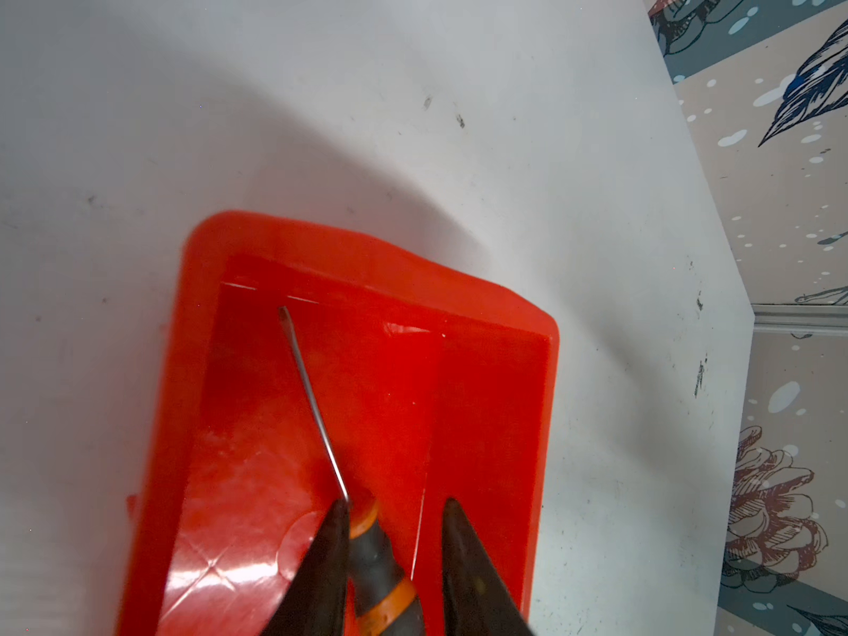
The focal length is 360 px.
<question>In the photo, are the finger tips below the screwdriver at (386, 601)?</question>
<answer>No.</answer>
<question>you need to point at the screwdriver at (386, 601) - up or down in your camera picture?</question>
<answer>Down, in the camera frame.</answer>
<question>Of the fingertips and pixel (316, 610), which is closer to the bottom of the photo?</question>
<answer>Pixel (316, 610) is closer to the bottom edge than the fingertips.</answer>
